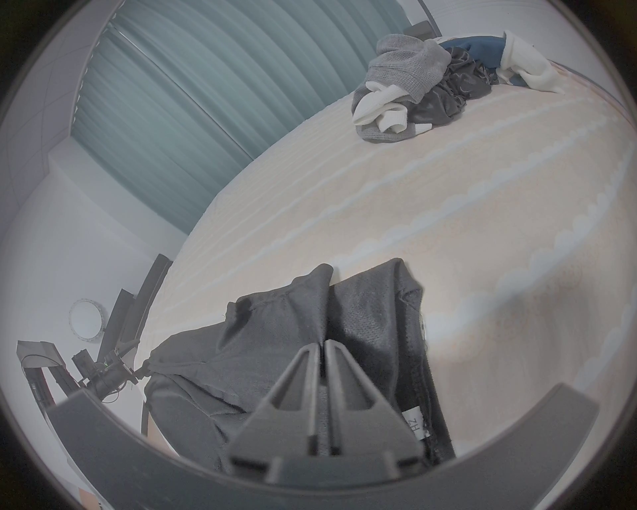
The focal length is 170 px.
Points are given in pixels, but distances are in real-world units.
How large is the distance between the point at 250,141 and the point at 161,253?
1.833 metres

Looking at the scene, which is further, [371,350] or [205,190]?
[205,190]

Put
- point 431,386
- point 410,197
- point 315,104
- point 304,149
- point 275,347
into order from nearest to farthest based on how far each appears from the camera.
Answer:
point 431,386
point 275,347
point 410,197
point 304,149
point 315,104

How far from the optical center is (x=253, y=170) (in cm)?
79.0

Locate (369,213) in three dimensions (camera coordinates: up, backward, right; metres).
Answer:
(0.040, -0.163, 0.050)

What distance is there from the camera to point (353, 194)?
0.196 meters

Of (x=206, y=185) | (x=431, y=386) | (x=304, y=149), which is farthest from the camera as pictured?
(x=206, y=185)

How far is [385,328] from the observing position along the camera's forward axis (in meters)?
0.086

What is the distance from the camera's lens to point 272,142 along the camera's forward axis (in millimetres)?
1303

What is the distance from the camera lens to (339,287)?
0.122 metres

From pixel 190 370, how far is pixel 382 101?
1.448 ft

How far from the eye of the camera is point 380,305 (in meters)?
0.095

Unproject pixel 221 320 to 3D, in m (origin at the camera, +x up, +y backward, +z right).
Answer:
(-0.093, -0.216, -0.137)

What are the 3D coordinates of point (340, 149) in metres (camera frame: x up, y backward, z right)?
(0.199, -0.294, 0.043)

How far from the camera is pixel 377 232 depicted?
146mm

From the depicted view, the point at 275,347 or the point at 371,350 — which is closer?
the point at 371,350

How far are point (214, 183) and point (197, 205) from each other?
0.431m

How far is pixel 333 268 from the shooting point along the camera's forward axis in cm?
15.0

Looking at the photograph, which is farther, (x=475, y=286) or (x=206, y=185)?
(x=206, y=185)

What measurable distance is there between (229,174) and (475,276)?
1931 mm

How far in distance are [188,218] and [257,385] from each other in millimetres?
2539

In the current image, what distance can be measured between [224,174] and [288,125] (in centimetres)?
80.6

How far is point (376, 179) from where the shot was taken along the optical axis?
18.6 cm
